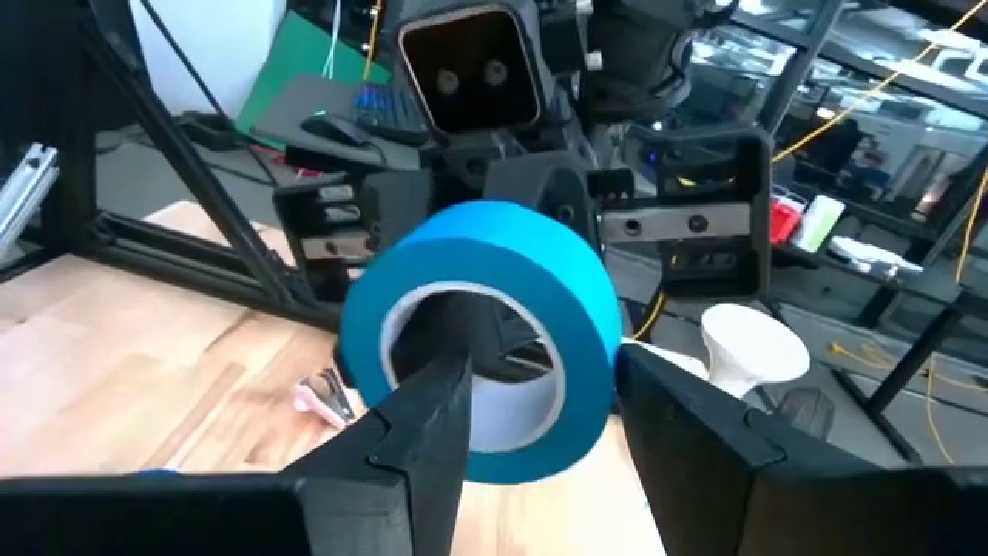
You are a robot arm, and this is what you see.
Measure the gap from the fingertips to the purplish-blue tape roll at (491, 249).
32 mm
